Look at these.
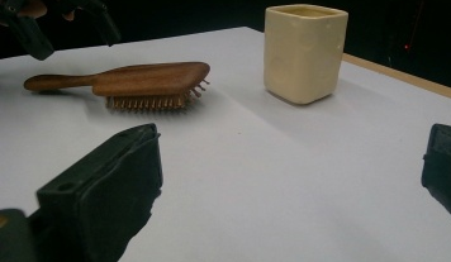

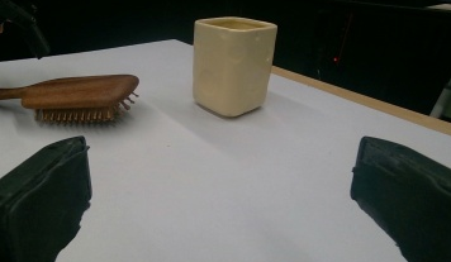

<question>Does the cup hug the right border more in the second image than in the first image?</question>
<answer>No.</answer>
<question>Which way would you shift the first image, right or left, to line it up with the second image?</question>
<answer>Left.</answer>
